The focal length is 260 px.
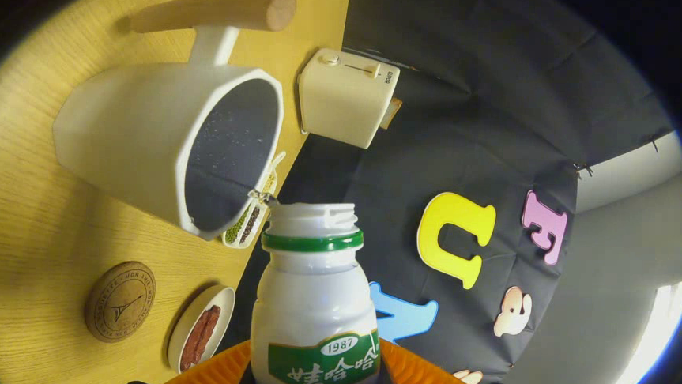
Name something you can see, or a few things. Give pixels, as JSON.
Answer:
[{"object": "small packet", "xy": [250, 220]}, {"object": "round brown coaster", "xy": [119, 300]}, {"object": "wooden table", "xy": [21, 220]}, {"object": "white cup", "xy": [171, 144]}, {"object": "small white dish", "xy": [201, 328]}, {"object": "wooden handle", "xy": [216, 10]}]

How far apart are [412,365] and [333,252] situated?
74mm

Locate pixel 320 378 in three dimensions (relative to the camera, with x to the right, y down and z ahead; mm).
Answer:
(-6, 76, 70)

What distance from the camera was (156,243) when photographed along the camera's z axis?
0.24 meters

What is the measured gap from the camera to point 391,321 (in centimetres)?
75.2

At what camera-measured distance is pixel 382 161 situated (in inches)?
36.79

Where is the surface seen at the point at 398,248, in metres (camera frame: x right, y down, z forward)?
(0.198, 0.213, 0.843)

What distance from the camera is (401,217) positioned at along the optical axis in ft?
2.89

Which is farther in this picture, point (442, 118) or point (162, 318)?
point (442, 118)

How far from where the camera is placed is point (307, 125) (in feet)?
2.01

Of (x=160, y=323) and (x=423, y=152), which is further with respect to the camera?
(x=423, y=152)

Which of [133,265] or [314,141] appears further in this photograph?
[314,141]

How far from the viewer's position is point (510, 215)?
0.99 metres

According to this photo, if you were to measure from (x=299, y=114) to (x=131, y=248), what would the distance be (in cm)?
52.5

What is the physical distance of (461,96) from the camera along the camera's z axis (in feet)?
3.66

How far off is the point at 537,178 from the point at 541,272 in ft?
1.80

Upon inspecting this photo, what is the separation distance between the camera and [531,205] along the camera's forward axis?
1031mm

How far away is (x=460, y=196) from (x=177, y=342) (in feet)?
3.38
